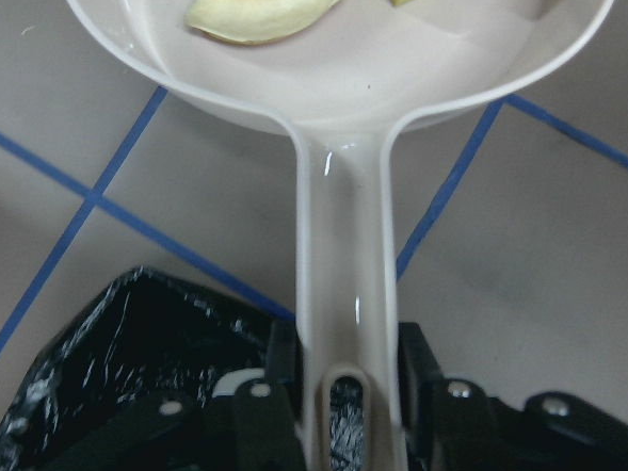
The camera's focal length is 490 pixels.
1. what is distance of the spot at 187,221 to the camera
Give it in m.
0.391
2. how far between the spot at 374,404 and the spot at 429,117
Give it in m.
0.092
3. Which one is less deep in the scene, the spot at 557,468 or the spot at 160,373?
spot at 557,468
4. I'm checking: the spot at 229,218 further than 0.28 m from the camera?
Yes.
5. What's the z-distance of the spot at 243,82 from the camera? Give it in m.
0.215
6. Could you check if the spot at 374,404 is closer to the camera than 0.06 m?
No.
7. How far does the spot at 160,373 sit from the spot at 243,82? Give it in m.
0.202
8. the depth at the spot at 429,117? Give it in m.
0.162
